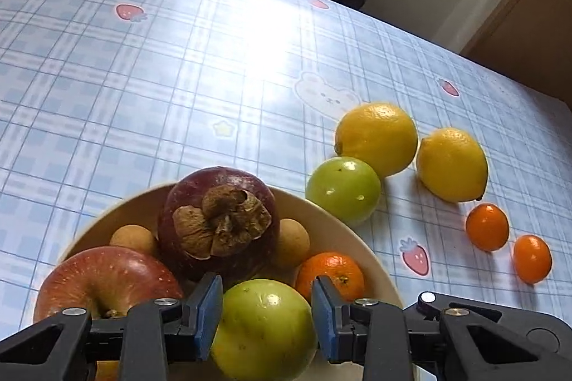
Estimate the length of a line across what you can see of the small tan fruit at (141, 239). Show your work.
True span: about 2.1 cm
Opposite edges: (114, 232), (156, 243)
Span in the image = sqrt((156 - 114)^2 + (243 - 232)^2) = 43 px
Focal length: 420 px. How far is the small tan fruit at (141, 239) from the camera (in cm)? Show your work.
Depth = focal length * true span / span in the image = 420 * 2.1 / 43 = 20.5 cm
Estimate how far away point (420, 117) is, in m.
0.382
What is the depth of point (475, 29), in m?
0.685
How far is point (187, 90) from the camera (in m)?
0.295
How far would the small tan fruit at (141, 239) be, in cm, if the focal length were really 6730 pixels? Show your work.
Depth = focal length * true span / span in the image = 6730 * 2.1 / 43 = 328.7 cm
